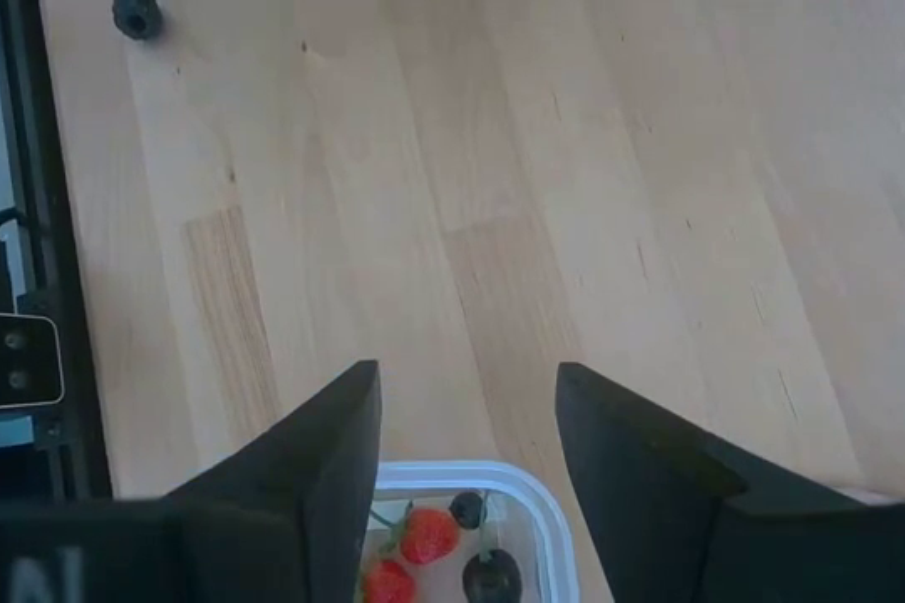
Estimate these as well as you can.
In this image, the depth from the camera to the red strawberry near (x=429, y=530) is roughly 23 centimeters.
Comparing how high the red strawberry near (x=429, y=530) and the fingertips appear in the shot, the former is lower.
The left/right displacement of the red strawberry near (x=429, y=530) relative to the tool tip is 1 centimeter left.
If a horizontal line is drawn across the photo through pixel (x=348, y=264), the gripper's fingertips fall below it.
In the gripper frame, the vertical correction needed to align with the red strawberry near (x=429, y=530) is 11 centimeters down.
